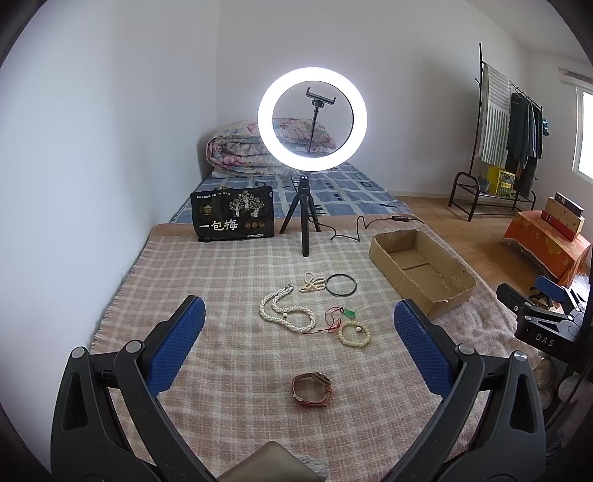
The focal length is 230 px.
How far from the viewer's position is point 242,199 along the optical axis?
0.618 meters

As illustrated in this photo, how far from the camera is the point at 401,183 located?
1975mm

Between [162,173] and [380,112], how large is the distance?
1691mm

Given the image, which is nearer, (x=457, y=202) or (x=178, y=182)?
(x=178, y=182)

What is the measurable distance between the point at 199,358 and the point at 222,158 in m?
1.102

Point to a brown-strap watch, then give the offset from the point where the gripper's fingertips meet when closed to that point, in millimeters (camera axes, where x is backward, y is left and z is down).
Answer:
[311, 385], offset (-164, -23, 196)

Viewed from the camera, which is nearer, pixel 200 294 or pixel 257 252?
pixel 200 294

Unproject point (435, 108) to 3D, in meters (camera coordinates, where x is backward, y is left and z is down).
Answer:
(-1.599, -1.287, -1.160)

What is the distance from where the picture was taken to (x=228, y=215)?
62.3cm

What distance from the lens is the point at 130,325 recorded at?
13.56 inches

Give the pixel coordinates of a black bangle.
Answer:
(341, 284)

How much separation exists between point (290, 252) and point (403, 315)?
20.17 inches

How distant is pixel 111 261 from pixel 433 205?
2.301 meters

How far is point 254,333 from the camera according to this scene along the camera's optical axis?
379 mm

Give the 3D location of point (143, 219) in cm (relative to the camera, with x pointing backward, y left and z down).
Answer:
(-59.3, 47.6, -4.4)

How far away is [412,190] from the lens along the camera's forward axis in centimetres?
201.6

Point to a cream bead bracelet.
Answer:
[354,334]

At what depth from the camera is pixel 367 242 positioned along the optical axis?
65.8cm

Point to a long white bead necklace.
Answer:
(285, 315)

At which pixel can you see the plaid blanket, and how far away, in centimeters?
(230, 282), 49.4 centimeters

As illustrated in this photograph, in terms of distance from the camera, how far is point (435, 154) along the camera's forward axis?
1.836 m

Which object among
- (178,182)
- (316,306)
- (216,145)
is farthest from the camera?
(216,145)

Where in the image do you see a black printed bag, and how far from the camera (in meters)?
[234,219], 0.629 meters
